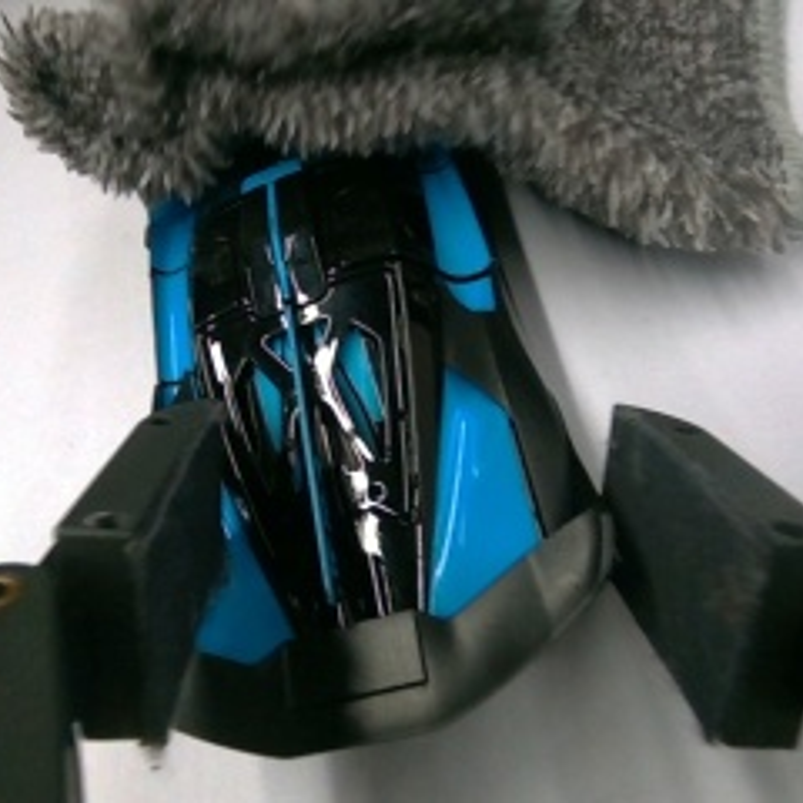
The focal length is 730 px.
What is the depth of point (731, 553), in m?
0.067
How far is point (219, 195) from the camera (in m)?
0.120
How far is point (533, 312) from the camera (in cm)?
13.5
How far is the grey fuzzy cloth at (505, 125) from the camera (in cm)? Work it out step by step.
Actual size ≈ 14.0 cm
Edges: (25, 125), (791, 125)
Size in pixels = 791 − 25 = 766 px
Depth = focal length × actual size / size in pixels = 730 × 14.0 / 766 = 13.3 cm
